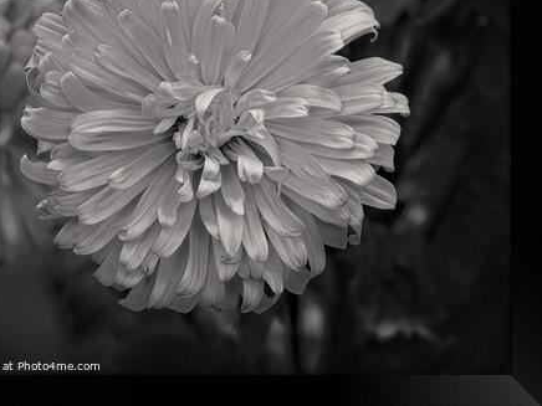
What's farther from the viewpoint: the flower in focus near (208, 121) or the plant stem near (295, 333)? the plant stem
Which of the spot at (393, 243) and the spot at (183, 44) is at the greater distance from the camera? the spot at (393, 243)
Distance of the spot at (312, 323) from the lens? 32.5 cm
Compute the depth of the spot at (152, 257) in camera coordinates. 28.4 cm
